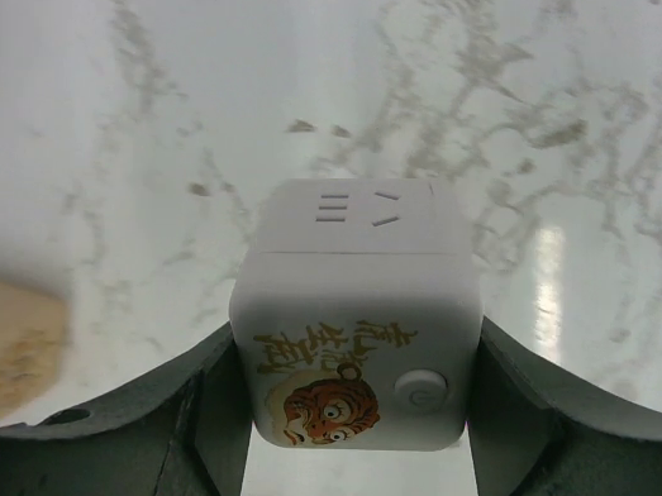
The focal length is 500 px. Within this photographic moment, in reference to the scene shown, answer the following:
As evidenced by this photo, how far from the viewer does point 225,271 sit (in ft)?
0.87

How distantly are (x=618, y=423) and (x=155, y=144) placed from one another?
249mm

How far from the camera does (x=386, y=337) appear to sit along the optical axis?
0.10 meters

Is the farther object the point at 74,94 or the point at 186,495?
the point at 74,94

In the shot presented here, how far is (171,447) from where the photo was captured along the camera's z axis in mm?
81

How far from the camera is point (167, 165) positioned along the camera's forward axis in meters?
0.26

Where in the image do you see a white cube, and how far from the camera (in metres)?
(356, 299), 0.102 metres

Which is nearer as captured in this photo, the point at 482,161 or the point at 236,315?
the point at 236,315

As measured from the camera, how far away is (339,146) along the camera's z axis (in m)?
0.25

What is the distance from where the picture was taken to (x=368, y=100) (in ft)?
0.80

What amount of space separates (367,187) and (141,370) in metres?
0.20

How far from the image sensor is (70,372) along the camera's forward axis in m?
0.29

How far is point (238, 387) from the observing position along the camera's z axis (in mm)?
120

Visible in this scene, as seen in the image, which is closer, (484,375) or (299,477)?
(484,375)

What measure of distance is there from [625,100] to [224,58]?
19.4cm

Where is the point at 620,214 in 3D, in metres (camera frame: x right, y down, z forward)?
(0.141, -0.016, 0.231)

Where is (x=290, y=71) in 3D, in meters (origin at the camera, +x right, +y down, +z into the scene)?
(-0.020, -0.087, 0.247)

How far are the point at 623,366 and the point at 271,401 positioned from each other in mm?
206
